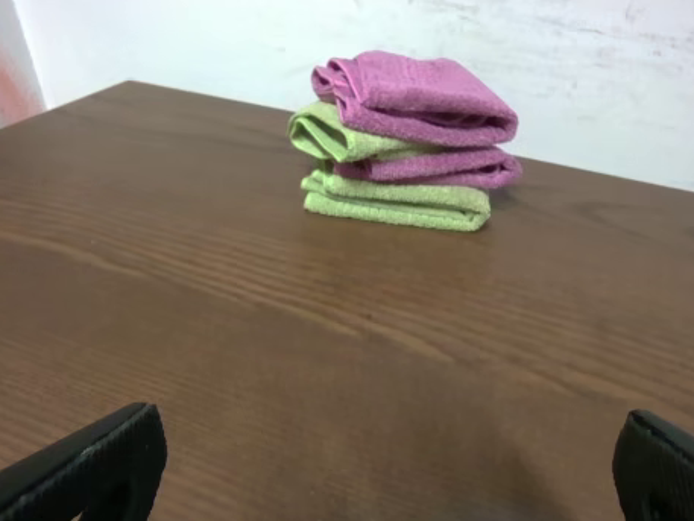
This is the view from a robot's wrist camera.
The spot at pixel (56, 34) is how far from the camera?
73.8 cm

is the spot at pixel (64, 278) more distant from the lens than the spot at pixel (283, 25)
Write 1 for yes and 0 for no.
0

Which one is more in the foreground, the spot at pixel (190, 230) or the spot at pixel (365, 360)?
The spot at pixel (365, 360)

From where this photo was taken, how far away is the spot at pixel (609, 350)?
31.9 cm

